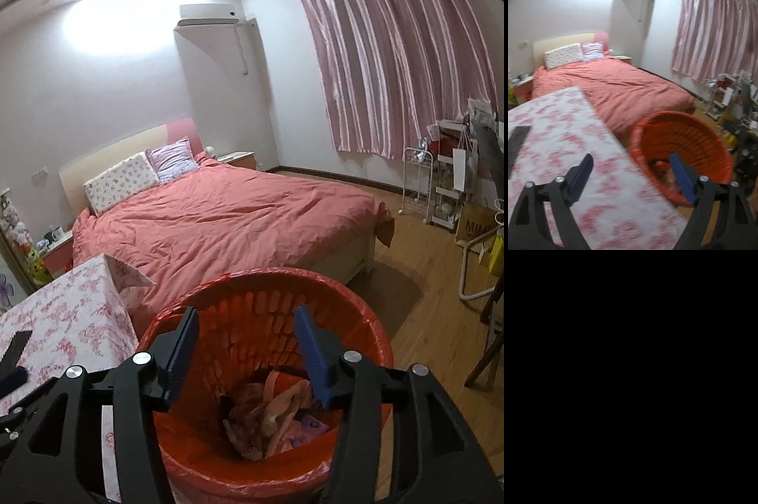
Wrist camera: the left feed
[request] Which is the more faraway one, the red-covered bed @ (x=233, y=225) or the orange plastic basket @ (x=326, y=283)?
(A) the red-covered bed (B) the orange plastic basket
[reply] A
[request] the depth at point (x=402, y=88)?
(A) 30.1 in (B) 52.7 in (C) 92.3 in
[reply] B
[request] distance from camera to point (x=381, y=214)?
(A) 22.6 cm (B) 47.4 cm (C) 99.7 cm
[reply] C
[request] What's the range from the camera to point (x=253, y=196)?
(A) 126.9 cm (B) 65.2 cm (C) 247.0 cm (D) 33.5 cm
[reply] A
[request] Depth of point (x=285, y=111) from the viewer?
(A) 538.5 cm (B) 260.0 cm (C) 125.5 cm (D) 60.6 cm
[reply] B
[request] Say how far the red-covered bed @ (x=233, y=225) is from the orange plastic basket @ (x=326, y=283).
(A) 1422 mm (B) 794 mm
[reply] B
